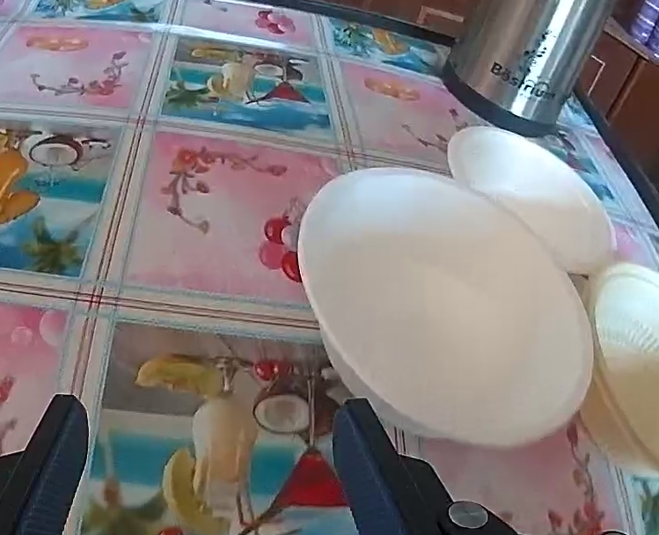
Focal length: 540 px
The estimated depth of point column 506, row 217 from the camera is 283 millimetres.
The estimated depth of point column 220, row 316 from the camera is 252 millimetres.
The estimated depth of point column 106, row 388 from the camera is 210 millimetres.
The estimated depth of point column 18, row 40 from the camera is 369 millimetres.
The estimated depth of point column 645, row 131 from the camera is 1341 millimetres.
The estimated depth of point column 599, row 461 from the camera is 265 millimetres.
